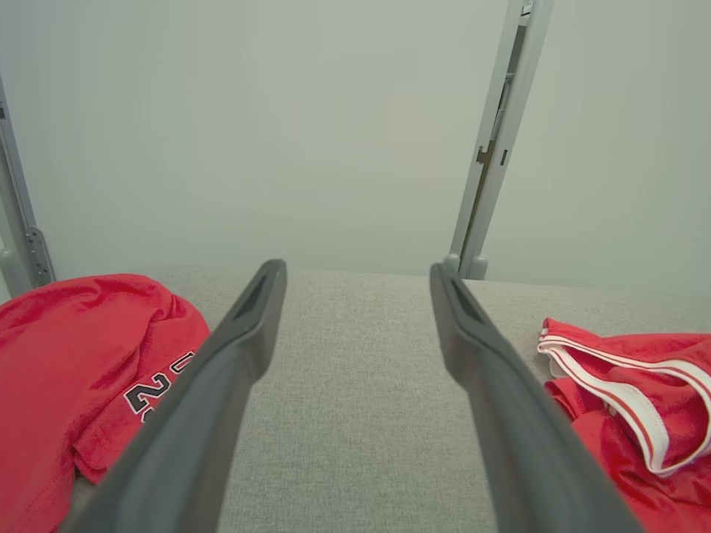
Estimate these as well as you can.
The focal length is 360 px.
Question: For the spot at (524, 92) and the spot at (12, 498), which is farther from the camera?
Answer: Farther: the spot at (524, 92)

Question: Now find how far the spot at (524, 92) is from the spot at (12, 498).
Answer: My estimate is 894 millimeters.

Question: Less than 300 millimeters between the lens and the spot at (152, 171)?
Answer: no

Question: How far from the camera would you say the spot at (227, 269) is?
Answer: Approximately 474 millimeters.

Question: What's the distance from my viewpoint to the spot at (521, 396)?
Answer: 67 millimeters.

